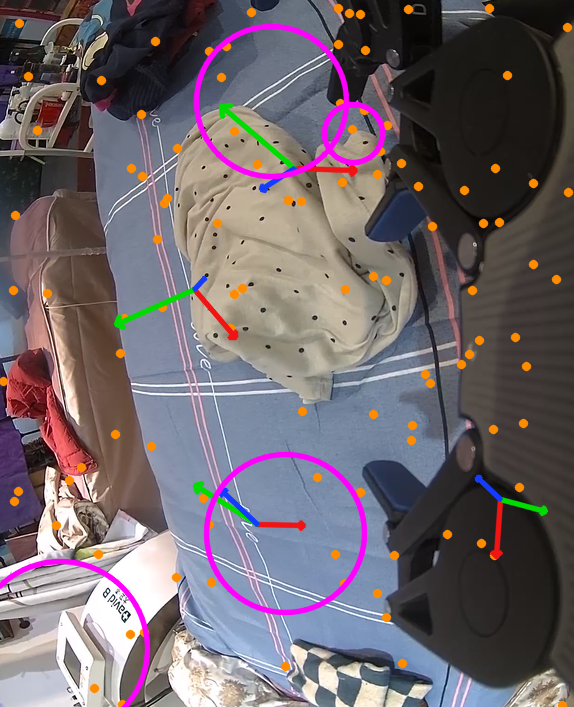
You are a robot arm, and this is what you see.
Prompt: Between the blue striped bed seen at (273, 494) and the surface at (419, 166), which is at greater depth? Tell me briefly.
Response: That would be the blue striped bed seen at (273, 494).

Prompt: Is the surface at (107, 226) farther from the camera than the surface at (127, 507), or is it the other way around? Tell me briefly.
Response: I think the surface at (127, 507).

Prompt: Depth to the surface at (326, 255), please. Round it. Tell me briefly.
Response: I'd say 22 centimetres.

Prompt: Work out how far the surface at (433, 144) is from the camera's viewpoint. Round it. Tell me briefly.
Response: The depth is 8 centimetres.

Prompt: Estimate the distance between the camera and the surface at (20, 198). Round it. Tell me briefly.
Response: Maybe 235 centimetres.

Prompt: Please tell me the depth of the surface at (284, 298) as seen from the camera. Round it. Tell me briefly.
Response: About 28 centimetres from the camera.

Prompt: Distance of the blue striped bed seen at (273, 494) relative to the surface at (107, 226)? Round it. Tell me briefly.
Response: Straight line: 53 centimetres.

